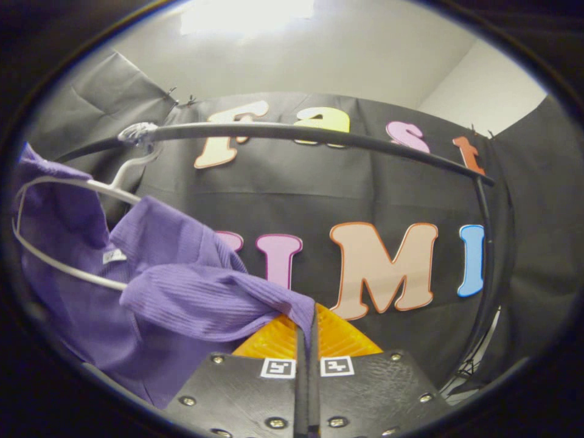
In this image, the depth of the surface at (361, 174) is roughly twenty-one inches.
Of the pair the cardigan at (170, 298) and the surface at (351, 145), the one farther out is the surface at (351, 145).
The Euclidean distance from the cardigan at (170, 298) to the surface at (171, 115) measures thirty-seven inches.
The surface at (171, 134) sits six inches from the camera.
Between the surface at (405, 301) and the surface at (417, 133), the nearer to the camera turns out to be the surface at (405, 301).
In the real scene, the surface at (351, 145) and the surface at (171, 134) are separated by seven inches, point to point.
